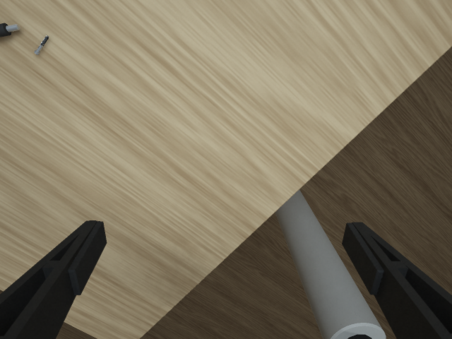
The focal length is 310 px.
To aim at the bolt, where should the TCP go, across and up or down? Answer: 173 mm left; 55 mm up
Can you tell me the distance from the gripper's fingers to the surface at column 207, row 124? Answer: Around 235 mm
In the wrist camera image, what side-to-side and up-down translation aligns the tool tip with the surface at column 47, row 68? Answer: 174 mm left; 34 mm up
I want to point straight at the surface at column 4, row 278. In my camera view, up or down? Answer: Down
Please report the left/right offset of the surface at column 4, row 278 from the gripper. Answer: 288 mm left
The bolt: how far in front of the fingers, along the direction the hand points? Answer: Around 228 mm
